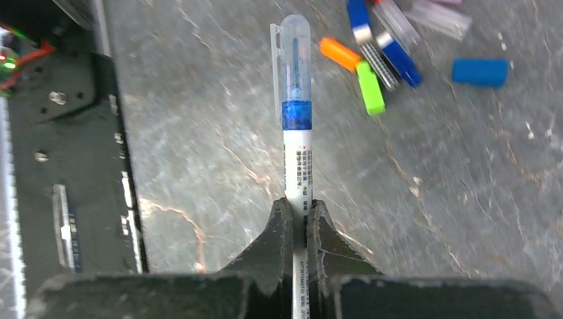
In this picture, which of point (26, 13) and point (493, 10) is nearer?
point (493, 10)

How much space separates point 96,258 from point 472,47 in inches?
12.81

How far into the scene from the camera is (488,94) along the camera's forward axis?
8.84 inches

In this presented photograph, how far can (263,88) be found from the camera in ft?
0.91

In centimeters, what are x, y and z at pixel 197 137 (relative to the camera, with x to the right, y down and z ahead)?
(-6.5, -1.7, 28.9)

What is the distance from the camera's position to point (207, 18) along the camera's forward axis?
0.30m

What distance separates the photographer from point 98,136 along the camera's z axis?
1.045 feet

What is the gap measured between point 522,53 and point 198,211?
0.819 feet

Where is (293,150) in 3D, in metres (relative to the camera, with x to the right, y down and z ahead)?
(0.005, -0.003, 0.137)

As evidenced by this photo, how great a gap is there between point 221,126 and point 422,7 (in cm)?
16.8

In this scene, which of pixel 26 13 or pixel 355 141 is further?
pixel 26 13

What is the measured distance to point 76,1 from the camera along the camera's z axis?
0.32 m

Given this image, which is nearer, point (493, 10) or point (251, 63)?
point (493, 10)

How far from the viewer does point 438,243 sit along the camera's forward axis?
22.1 cm

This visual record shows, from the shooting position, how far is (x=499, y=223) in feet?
0.69

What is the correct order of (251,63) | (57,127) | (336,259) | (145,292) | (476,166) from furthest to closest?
(57,127) > (251,63) > (476,166) > (336,259) > (145,292)

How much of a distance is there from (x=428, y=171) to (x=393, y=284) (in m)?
0.21

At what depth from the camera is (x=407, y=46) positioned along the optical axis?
0.789ft

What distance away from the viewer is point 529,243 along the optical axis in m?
0.20

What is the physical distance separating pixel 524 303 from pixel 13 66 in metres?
0.43

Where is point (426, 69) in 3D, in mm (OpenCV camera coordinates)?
(99, -61, 240)

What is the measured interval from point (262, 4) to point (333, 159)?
0.450 ft

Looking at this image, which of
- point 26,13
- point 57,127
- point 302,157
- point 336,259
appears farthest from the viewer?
point 57,127
